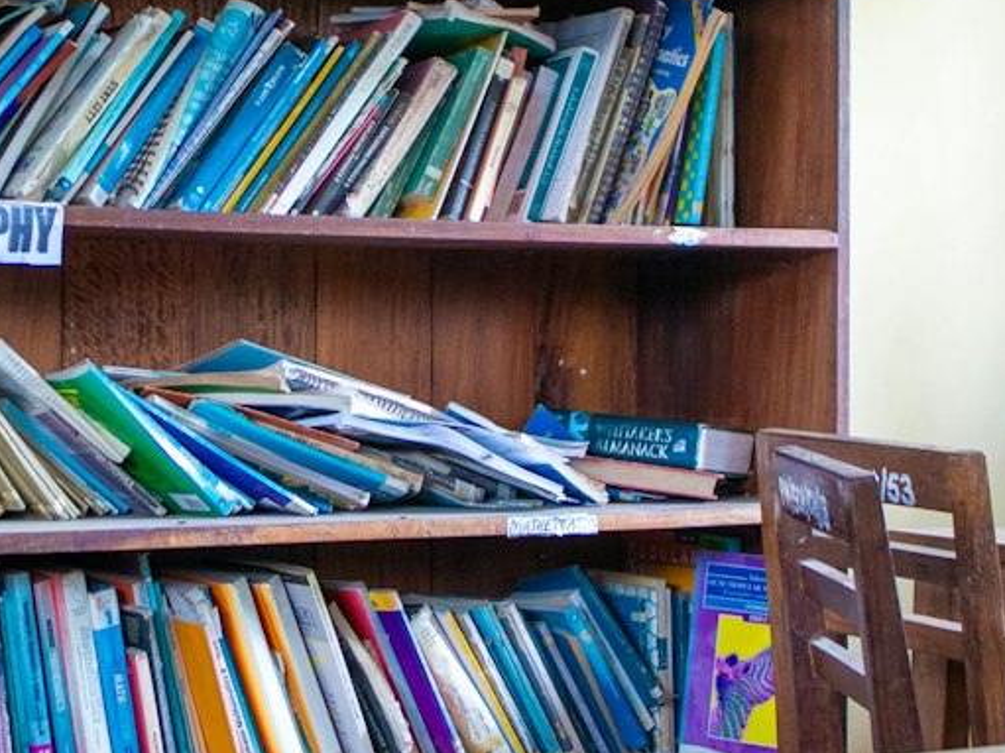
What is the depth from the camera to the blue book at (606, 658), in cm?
301.0
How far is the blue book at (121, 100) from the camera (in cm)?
261.5
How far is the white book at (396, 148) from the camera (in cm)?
280.5
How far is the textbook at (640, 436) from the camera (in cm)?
297.9
